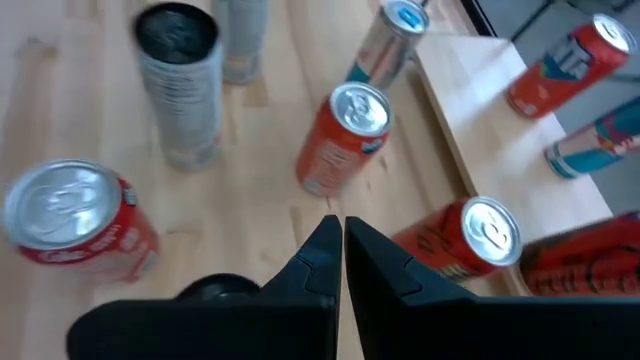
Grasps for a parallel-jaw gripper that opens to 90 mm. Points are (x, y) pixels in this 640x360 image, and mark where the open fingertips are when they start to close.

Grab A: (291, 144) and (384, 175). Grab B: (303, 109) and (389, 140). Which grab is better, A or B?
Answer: B

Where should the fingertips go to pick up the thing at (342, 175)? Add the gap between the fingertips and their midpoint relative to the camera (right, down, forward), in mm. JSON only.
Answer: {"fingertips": [[307, 106], [388, 155]], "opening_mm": 85, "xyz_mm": [27, -42, 295]}

